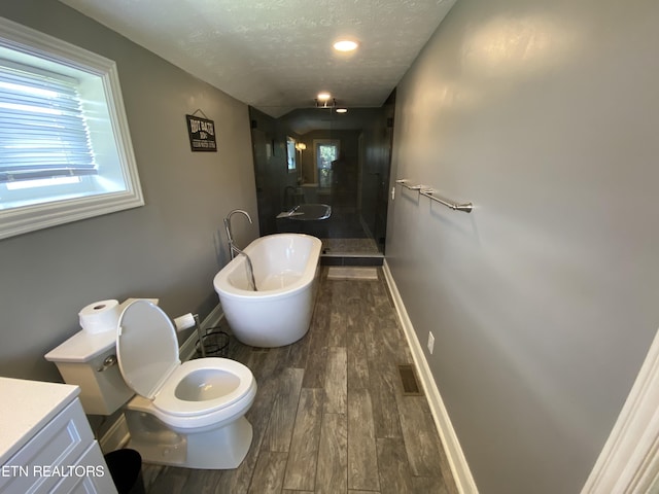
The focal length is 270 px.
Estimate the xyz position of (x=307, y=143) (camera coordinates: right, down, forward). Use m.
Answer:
(-0.36, -1.67, 4.36)

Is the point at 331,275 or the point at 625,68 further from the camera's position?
the point at 331,275

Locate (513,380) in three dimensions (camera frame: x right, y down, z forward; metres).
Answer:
(0.62, 0.45, 0.91)

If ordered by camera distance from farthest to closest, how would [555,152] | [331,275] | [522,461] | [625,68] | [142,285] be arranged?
[331,275] → [142,285] → [522,461] → [555,152] → [625,68]

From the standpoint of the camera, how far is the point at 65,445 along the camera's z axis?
768 mm

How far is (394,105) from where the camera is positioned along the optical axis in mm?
3176

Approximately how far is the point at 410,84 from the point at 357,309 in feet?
7.15

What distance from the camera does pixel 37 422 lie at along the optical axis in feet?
2.27

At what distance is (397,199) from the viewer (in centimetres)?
297

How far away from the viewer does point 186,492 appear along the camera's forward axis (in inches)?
51.6

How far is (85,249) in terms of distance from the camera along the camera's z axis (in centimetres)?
135

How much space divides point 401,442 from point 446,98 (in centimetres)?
194

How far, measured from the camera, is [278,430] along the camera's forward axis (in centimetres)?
159

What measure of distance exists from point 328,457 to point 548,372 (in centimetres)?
120

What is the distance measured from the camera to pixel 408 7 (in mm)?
1430

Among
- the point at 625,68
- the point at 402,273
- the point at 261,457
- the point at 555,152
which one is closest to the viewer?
the point at 625,68

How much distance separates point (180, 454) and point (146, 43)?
239cm

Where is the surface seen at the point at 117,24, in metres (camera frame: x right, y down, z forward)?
(-1.12, -1.18, 1.43)

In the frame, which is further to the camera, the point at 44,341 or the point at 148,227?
the point at 148,227

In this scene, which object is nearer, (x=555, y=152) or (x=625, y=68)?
(x=625, y=68)

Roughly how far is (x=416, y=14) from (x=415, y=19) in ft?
0.16

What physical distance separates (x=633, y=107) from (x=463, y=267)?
842 mm

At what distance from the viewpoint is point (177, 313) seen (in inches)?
81.4
